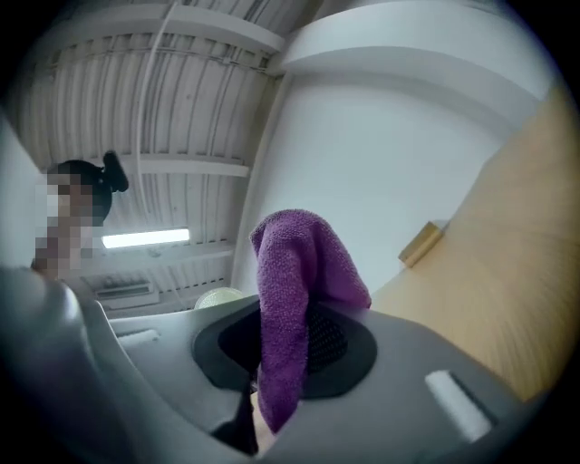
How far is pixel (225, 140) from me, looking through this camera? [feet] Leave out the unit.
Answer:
4.7
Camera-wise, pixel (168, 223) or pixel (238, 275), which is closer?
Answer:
pixel (168, 223)
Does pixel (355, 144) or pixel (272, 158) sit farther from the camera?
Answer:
pixel (272, 158)
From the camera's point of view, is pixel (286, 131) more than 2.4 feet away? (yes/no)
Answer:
Yes.
